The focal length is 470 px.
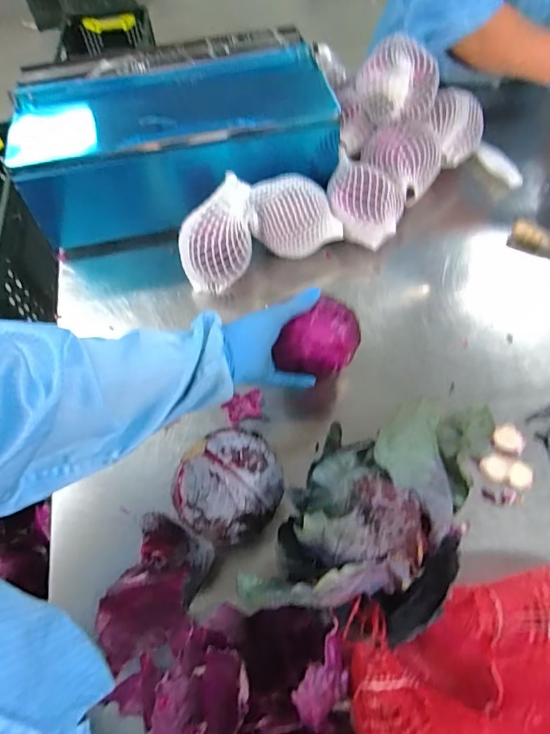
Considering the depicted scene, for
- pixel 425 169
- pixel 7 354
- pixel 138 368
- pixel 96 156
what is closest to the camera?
pixel 7 354

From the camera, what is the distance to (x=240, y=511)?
48.2 centimetres

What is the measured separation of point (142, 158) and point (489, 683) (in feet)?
2.610

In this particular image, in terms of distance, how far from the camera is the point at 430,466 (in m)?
0.464

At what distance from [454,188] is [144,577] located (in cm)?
83.5

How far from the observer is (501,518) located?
0.571m

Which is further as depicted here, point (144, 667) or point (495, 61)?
point (495, 61)

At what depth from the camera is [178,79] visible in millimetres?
773

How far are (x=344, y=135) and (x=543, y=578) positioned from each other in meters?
0.725

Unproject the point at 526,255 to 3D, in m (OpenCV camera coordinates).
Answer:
(0.424, -0.188, 0.794)

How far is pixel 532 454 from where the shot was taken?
60.7cm

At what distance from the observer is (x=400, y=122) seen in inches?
29.79

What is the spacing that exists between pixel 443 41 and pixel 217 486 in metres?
0.806

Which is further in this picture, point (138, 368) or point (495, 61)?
point (495, 61)

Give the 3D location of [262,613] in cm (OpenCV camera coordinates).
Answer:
(-1.4, 27.6, 52.8)

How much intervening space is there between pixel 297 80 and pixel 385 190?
9.53 inches

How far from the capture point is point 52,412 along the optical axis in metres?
0.358

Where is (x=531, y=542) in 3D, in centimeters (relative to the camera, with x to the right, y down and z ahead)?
(30.1, 20.6, 55.3)

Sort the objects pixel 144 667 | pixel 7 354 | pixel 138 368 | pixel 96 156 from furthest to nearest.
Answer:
pixel 96 156, pixel 144 667, pixel 138 368, pixel 7 354

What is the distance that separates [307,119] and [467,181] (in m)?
0.358

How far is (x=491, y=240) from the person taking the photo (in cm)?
82.8

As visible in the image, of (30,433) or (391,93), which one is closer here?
(30,433)

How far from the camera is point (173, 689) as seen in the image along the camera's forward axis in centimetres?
48.5
